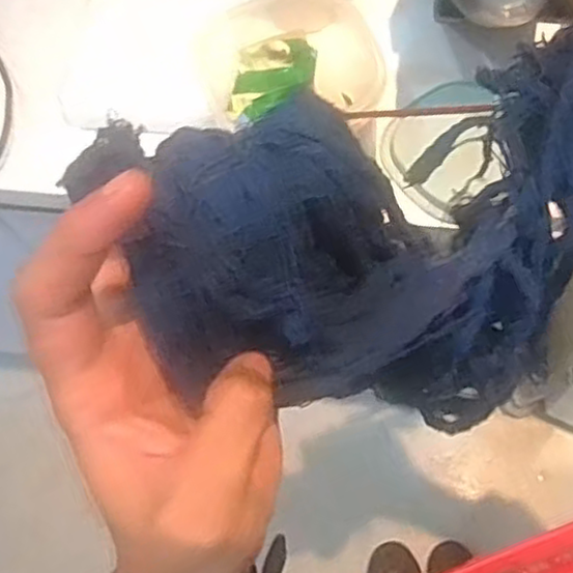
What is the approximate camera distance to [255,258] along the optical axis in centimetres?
22.5

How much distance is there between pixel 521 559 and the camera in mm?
329

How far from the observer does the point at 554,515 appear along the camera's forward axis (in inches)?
57.81

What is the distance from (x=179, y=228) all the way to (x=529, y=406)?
1.393m

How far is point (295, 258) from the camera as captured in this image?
0.236m

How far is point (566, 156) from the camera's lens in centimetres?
28.7

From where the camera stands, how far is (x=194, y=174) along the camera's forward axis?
0.222m

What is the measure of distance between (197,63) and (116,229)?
1.974 feet

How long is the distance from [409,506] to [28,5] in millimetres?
1140

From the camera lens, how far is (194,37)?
754 mm

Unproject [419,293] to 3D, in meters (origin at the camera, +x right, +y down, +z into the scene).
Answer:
(0.055, 0.002, 0.297)

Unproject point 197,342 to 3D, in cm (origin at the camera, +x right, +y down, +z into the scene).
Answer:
(-2.5, 1.6, 23.3)

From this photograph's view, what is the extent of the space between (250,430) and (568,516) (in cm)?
142.7

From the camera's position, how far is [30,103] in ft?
2.497

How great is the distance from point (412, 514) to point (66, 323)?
4.565 feet

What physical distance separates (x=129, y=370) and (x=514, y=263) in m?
0.182

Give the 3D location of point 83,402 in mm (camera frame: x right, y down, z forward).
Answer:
(-56, 32, 227)

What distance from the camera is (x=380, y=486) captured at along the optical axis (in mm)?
1497
